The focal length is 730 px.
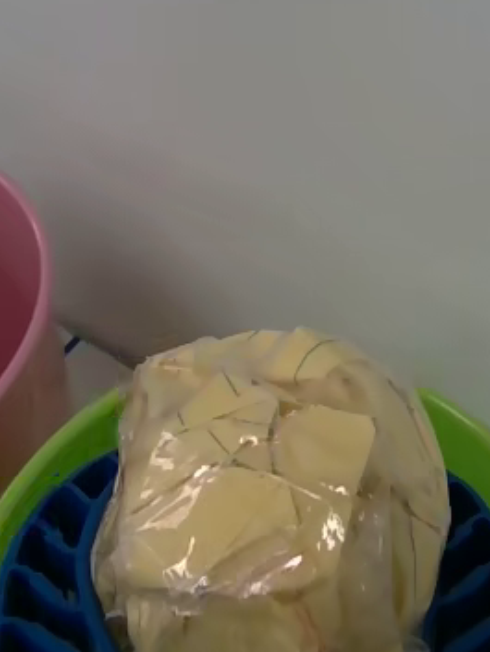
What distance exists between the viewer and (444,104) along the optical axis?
22.7cm

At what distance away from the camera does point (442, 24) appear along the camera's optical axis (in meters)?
0.210

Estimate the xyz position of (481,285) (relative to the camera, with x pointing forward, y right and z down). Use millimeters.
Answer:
(269, 88, -15)

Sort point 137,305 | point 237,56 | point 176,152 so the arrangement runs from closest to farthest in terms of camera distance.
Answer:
point 237,56
point 176,152
point 137,305

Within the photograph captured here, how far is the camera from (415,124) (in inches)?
9.37

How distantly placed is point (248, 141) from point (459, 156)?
8.5 cm

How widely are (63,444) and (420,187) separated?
0.487 ft

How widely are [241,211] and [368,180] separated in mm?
68

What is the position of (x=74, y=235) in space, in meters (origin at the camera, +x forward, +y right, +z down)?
(0.398, -0.093, -0.050)

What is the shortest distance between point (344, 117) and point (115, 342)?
25.0 cm

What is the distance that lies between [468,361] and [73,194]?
0.694 feet

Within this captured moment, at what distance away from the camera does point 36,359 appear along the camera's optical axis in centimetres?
20.9

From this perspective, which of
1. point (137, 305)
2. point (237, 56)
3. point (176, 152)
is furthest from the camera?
point (137, 305)

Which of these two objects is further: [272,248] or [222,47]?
[272,248]

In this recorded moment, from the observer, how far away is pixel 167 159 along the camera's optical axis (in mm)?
317

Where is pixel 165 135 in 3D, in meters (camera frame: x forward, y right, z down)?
(0.307, -0.034, -0.082)

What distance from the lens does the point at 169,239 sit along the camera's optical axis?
13.94 inches

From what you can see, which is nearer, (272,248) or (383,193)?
(383,193)

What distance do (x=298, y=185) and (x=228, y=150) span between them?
0.033 metres

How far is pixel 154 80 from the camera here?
0.288 m

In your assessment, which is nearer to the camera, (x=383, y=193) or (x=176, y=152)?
(x=383, y=193)

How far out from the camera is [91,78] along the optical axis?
30.8 cm

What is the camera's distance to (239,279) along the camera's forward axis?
345 millimetres
